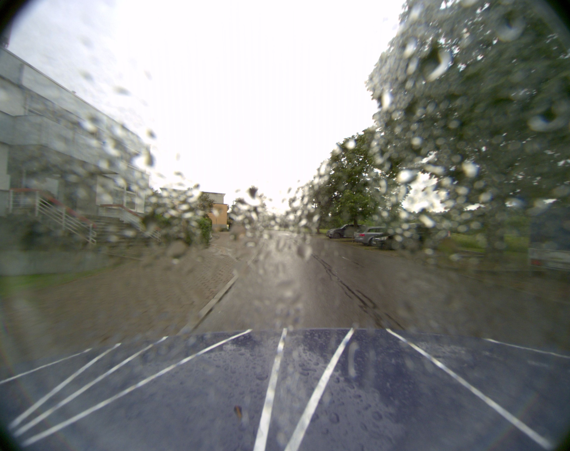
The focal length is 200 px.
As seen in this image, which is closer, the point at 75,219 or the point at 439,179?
the point at 439,179

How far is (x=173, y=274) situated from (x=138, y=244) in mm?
6199

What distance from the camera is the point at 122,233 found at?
36.3 feet

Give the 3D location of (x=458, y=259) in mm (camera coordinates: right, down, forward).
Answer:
(7451, 1387, 8630)

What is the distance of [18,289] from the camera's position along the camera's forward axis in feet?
18.6

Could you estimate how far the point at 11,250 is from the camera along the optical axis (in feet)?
29.2

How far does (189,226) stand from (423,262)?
1261 centimetres

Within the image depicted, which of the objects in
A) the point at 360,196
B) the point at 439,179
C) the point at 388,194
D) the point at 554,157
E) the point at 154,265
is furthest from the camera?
the point at 388,194

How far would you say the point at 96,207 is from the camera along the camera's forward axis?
1260 centimetres

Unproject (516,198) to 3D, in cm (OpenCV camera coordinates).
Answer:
(761, -95, 661)

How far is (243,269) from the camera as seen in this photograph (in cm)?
766

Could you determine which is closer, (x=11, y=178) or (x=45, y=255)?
(x=45, y=255)

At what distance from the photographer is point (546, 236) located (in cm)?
518

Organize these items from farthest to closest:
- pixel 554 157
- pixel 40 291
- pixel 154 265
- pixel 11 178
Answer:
pixel 11 178, pixel 154 265, pixel 40 291, pixel 554 157

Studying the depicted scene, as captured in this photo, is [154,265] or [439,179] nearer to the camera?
[439,179]

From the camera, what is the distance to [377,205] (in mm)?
19731

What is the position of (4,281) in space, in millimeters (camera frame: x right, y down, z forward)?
(-10840, 2069, 7703)

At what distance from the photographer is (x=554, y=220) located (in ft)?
16.6

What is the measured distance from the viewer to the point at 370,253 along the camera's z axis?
11.5 meters

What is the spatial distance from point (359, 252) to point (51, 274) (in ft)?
46.8

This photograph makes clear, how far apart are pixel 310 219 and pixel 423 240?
2494cm

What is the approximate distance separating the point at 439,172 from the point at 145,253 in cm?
1320

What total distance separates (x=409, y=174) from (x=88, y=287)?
12970mm
